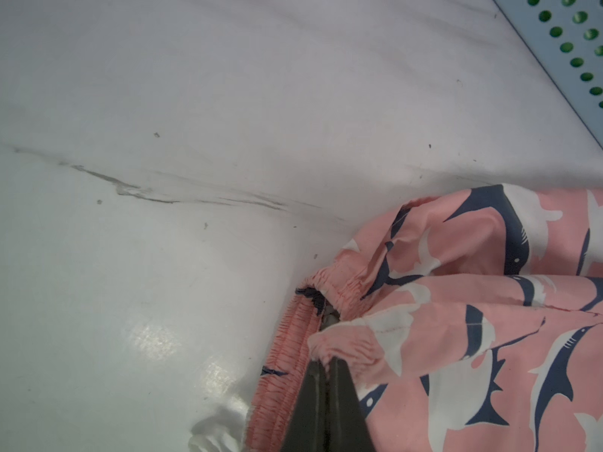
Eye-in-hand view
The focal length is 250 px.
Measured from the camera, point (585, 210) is 180 millimetres away.
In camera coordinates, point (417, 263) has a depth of 159 millimetres.
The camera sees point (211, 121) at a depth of 156 millimetres.
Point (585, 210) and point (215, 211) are 271 millimetres apart.
